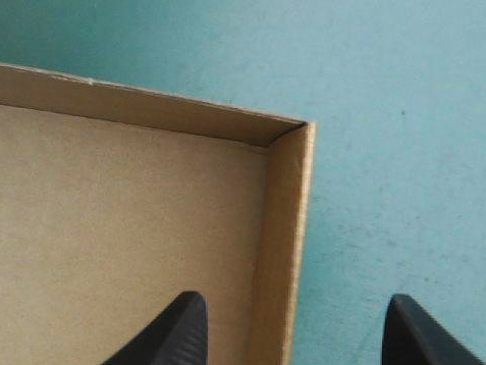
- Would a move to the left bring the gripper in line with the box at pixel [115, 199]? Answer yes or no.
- Yes.
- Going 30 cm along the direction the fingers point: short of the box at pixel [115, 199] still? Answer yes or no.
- No.
